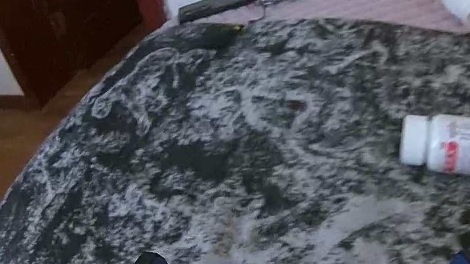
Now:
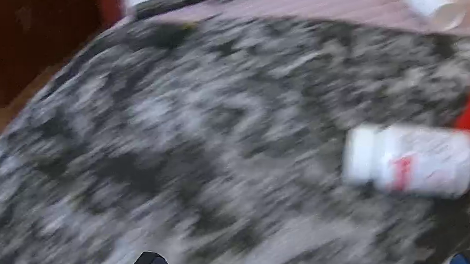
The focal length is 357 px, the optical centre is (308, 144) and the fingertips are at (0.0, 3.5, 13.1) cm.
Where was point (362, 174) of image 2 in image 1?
[415, 156]
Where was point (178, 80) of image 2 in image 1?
[234, 78]
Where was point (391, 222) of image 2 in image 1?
[439, 202]
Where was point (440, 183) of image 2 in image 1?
out of view
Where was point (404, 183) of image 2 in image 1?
[454, 164]
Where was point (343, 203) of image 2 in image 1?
[398, 184]
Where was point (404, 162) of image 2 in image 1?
[453, 145]
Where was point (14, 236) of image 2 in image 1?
[80, 221]
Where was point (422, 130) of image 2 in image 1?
[464, 119]
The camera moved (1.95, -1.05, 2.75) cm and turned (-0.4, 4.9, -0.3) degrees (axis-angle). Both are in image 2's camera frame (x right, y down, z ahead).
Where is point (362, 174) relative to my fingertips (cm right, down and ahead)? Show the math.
In image 1: (415, 156)
Lens distortion: too large to triangulate
Depth ≈ 21.4 cm
Right of the camera = (x − centre x) × depth / focal length = (362 − 308) × 21.4 / 357 = 3.2 cm
Down from the camera = (y − centre y) × depth / focal length = (174 − 144) × 21.4 / 357 = 1.8 cm
Offset = (right, down, depth) − fingertips = (3.2, 1.8, 21.4) − (0.0, 3.5, 13.1) = (3.2, -1.7, 8.3) cm
Between the fingers? no
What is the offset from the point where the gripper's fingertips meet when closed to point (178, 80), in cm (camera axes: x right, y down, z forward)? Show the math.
In image 1: (234, 78)
Lens distortion: too large to triangulate
Depth ≈ 33.2 cm
Right of the camera ≈ -12.8 cm
Down from the camera ≈ -6.3 cm
Offset = (right, down, depth) − fingertips = (-12.8, -6.3, 33.2) − (0.0, 3.5, 13.1) = (-12.8, -9.8, 20.1) cm
Between the fingers? no
